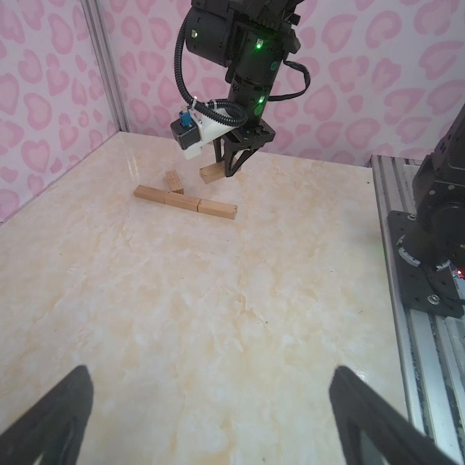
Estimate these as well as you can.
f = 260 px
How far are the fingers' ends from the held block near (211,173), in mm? 402 millimeters
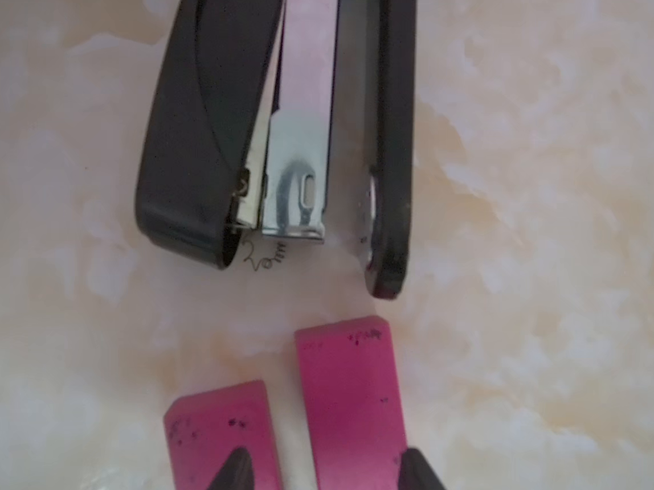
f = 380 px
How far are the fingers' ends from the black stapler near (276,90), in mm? 92 millimeters
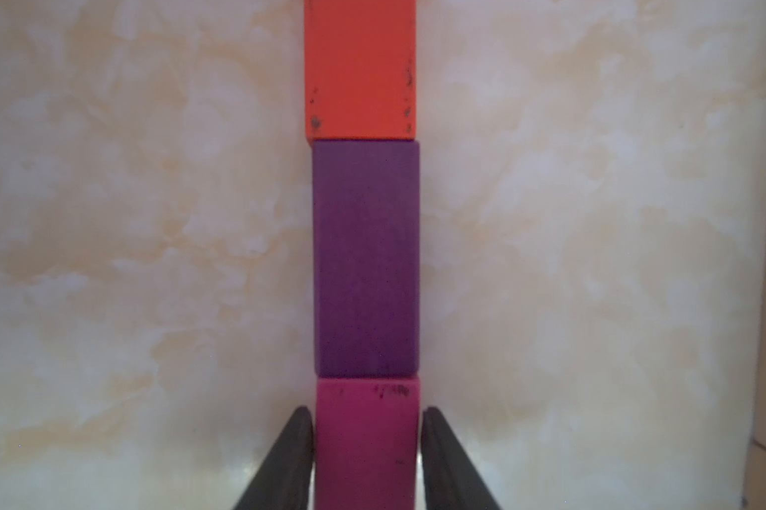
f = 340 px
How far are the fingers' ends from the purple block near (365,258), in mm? 45 millimeters
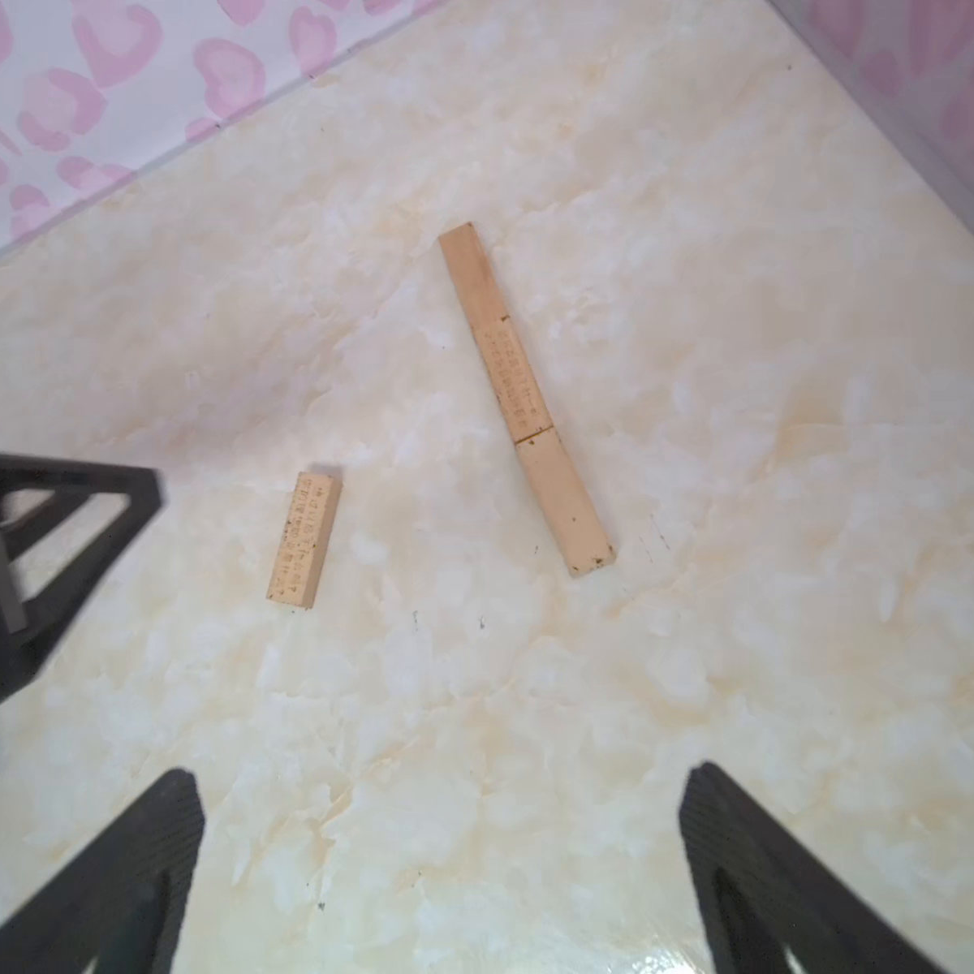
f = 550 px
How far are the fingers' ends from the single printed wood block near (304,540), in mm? 246 millimeters
